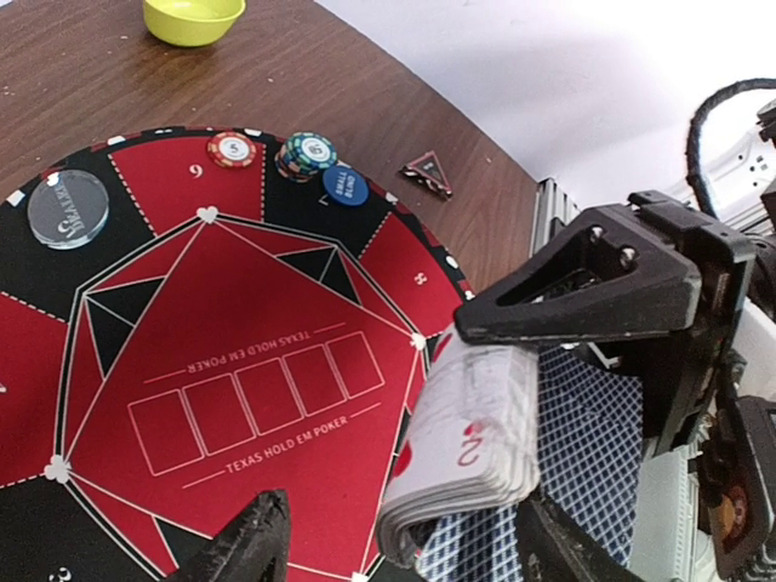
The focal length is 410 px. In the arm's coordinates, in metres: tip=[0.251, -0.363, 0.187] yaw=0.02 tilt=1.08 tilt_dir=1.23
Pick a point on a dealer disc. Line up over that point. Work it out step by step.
Dealer disc: pixel (68, 206)
Where the gripper would land: (403, 512)
Error right in the image ≈ -0.172 m
Error up in the image ≈ 0.161 m
Image right, in the arm's axes = (cos(yaw), sin(yaw)) = (cos(0.02), sin(0.02)) = (1.000, 0.020)
Image up, in the arm's axes = (-sin(yaw), cos(yaw)) = (-0.020, 1.000)
Move = error right × image right + error up × image up = -0.172 × (1.000, 0.020) + 0.161 × (-0.020, 1.000) = (-0.175, 0.158) m
Goal = tip + move = (0.251, -0.363) + (-0.175, 0.158) = (0.076, -0.205) m
Length of the move = √((-0.175)² + 0.158²) = 0.236 m
Lined up before the move (within 0.02 m)? 0.236 ≥ 0.02, so no
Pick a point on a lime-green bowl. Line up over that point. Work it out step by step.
Lime-green bowl: pixel (184, 23)
Where the gripper would land: (403, 512)
Error right in the image ≈ -0.172 m
Error up in the image ≈ 0.370 m
Image right, in the arm's axes = (cos(yaw), sin(yaw)) = (cos(0.02), sin(0.02)) = (1.000, 0.020)
Image up, in the arm's axes = (-sin(yaw), cos(yaw)) = (-0.020, 1.000)
Move = error right × image right + error up × image up = -0.172 × (1.000, 0.020) + 0.370 × (-0.020, 1.000) = (-0.179, 0.367) m
Goal = tip + move = (0.251, -0.363) + (-0.179, 0.367) = (0.072, 0.004) m
Length of the move = √((-0.179)² + 0.367²) = 0.408 m
Lined up before the move (within 0.02 m)? 0.408 ≥ 0.02, so no
